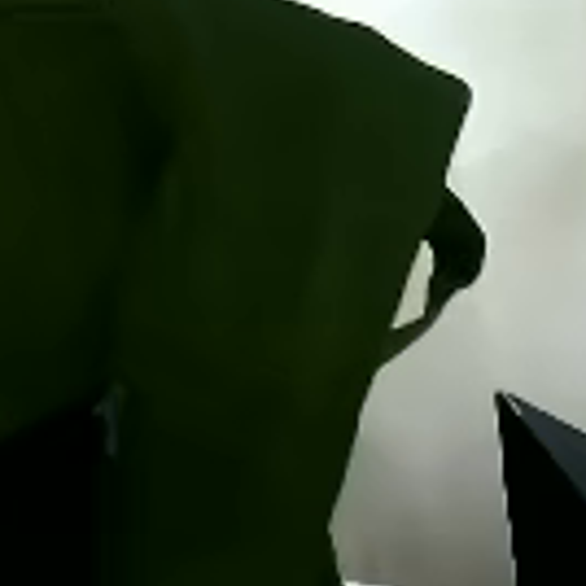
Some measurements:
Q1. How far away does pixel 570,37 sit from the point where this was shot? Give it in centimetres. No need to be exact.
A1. 25

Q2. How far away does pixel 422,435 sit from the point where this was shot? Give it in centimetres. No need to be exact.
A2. 28

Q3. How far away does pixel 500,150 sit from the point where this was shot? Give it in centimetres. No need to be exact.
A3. 26

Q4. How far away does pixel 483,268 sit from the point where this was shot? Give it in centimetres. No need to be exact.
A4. 27

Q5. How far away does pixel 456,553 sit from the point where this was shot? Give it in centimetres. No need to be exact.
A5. 29

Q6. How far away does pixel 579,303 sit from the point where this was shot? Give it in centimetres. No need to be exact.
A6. 27

